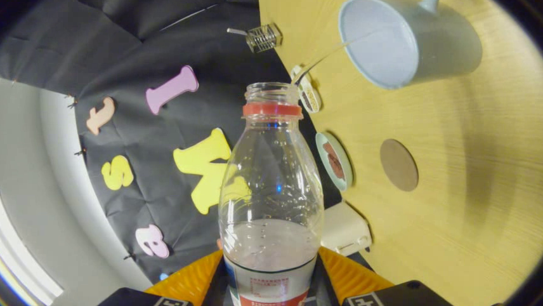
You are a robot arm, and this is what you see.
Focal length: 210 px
What is the true 3D distance from the round brown coaster at (399, 164) to point (188, 187)? No need to be exact.
roughly 864 millimetres
Which has the lower depth value, the round brown coaster at (399, 164) or point (188, 187)?
the round brown coaster at (399, 164)
How far is point (277, 223) away from point (257, 145)? No need to be exact.
roughly 44 millimetres
